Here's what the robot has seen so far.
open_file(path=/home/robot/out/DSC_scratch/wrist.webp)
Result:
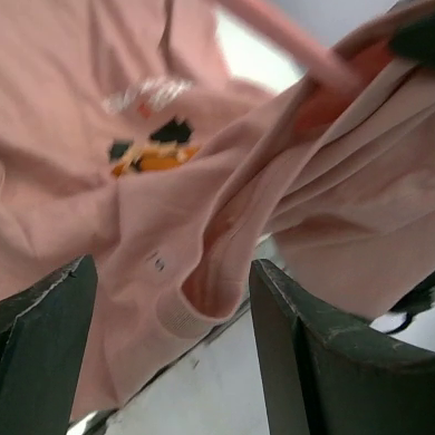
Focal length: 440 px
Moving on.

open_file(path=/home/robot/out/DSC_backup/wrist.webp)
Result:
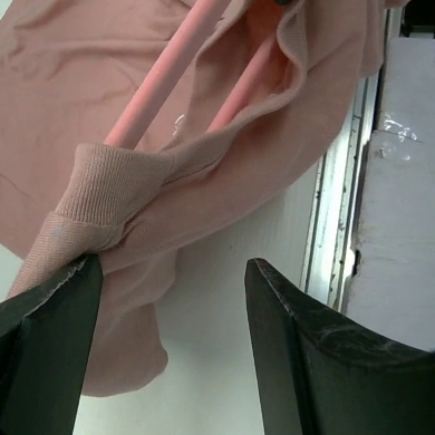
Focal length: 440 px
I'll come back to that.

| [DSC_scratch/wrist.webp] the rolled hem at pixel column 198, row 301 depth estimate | 23.0 cm |
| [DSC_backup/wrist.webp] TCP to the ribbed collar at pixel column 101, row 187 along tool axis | 1.2 cm |
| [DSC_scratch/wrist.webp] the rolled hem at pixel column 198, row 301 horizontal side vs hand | right |
